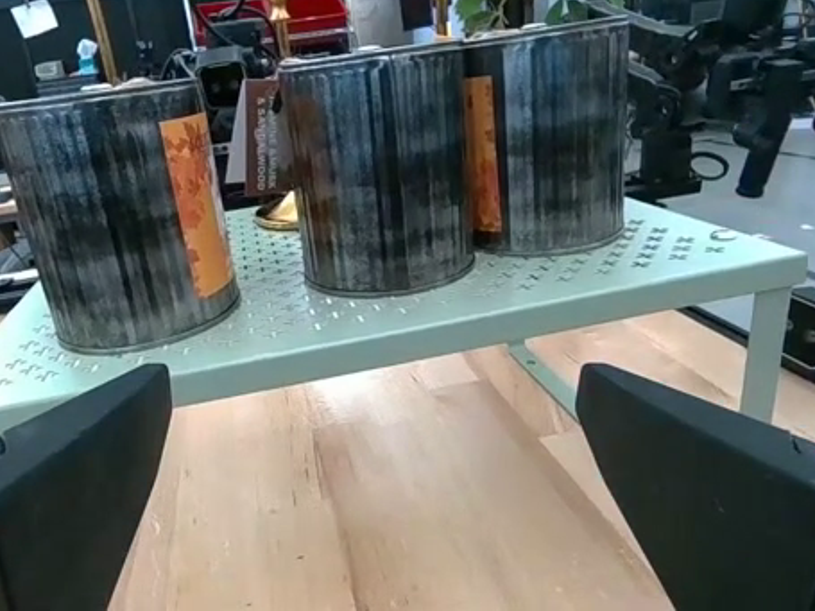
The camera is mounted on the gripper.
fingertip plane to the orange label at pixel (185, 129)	11.5 cm
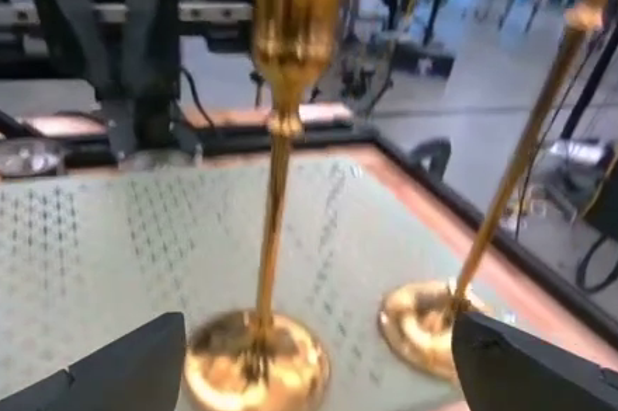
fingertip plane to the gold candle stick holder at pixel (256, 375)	6.2 cm
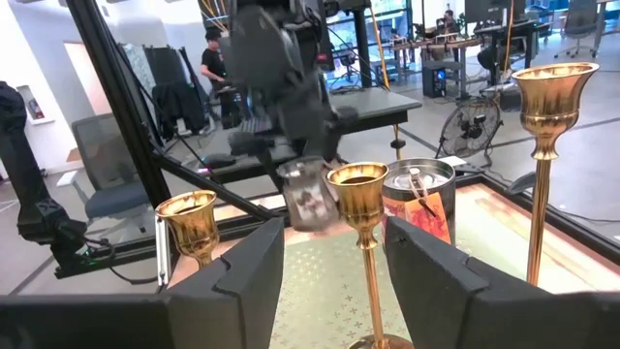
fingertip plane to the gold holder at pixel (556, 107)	5.6 cm
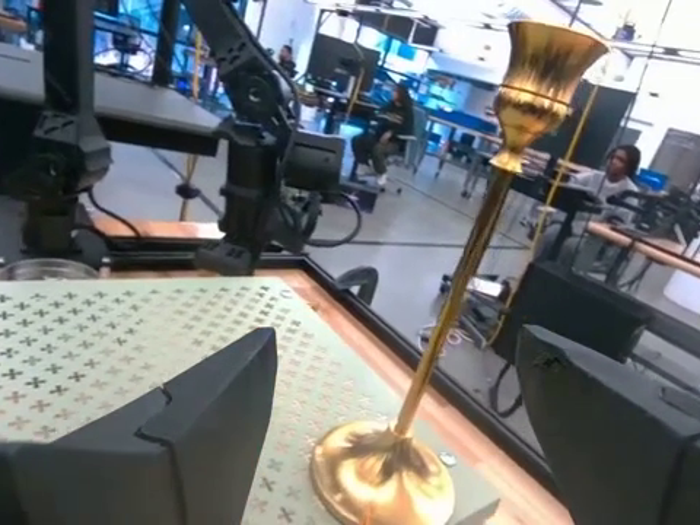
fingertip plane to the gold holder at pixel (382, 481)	5.9 cm
